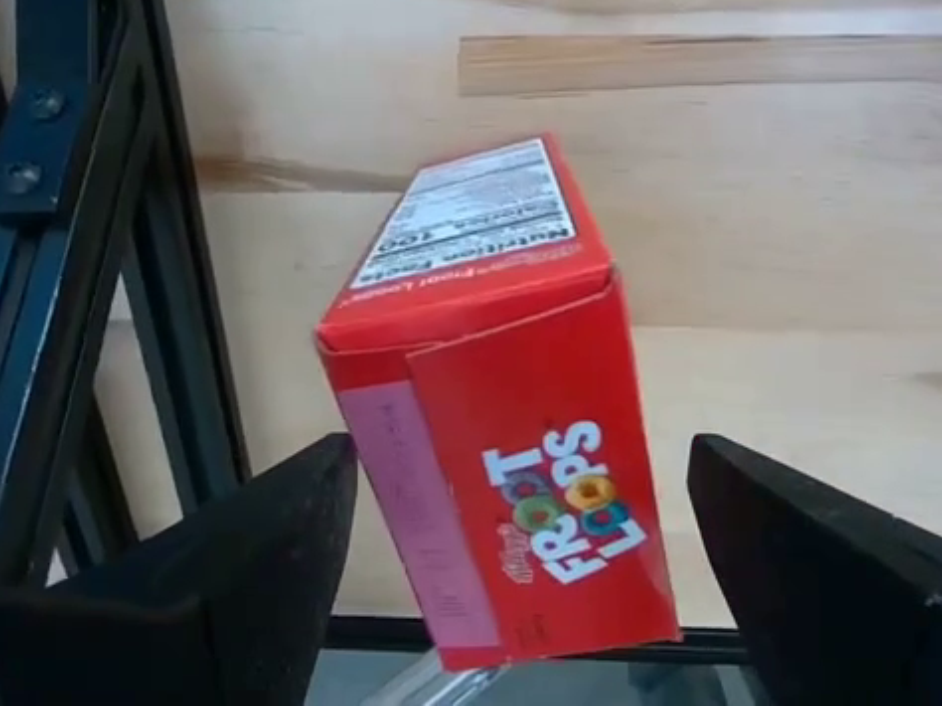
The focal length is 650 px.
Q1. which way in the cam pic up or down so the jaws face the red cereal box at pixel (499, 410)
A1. up

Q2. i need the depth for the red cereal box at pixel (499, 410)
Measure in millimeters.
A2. 93 millimeters

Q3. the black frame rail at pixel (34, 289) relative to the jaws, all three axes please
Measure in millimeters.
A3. 108 millimeters left, 20 millimeters up, 41 millimeters forward

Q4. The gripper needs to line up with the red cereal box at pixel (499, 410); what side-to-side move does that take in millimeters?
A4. 6 millimeters left

